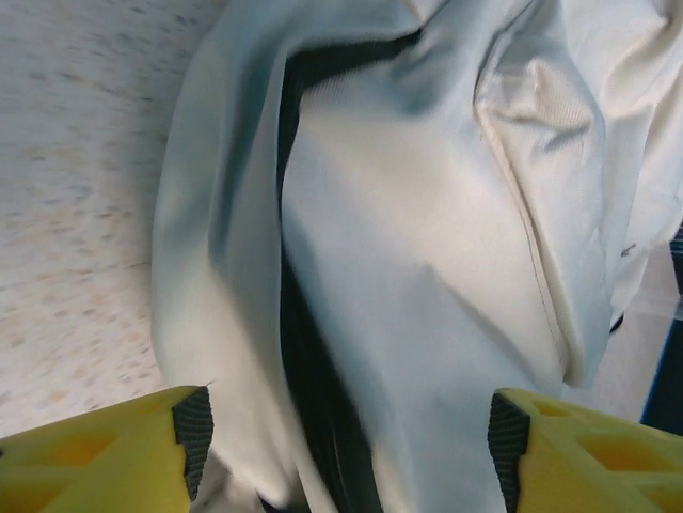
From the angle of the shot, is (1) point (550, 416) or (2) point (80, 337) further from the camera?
(2) point (80, 337)

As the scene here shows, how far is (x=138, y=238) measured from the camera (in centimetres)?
15.2

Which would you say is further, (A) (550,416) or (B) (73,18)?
(B) (73,18)

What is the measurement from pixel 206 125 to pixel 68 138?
0.143ft

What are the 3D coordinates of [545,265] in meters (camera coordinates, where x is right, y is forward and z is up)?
(0.100, 0.202, -0.005)

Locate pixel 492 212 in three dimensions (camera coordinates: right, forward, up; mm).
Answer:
(65, 177, 19)

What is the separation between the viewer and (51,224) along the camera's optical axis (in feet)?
0.439

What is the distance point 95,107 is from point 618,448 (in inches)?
6.57

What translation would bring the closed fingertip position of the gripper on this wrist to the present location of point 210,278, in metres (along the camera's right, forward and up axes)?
(-0.045, 0.047, 0.027)

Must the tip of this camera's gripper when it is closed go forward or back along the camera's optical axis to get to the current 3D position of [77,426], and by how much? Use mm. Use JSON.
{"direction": "back", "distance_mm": 22}

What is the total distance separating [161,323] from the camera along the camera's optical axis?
0.146 m

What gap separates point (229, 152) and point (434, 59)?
0.085 m

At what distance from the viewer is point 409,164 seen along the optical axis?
0.155 meters

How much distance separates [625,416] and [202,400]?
764mm

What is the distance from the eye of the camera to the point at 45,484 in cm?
5.8

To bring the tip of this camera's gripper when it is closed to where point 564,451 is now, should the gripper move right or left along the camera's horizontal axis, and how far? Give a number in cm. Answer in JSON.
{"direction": "right", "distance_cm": 3.3}

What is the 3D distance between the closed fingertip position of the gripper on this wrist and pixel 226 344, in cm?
6.4

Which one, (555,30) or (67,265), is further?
(555,30)

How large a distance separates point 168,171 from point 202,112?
0.024 m

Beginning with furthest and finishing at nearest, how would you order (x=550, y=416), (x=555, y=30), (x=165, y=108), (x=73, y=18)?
(x=555, y=30)
(x=165, y=108)
(x=73, y=18)
(x=550, y=416)

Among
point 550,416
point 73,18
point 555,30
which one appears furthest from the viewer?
point 555,30

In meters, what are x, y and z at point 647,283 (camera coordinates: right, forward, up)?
(0.457, 0.614, -0.042)

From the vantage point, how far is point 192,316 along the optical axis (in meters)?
0.144

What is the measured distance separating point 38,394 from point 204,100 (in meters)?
0.114

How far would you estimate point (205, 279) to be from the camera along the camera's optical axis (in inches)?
5.54

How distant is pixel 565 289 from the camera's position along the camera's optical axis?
0.208m

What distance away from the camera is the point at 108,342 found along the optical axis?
0.492ft
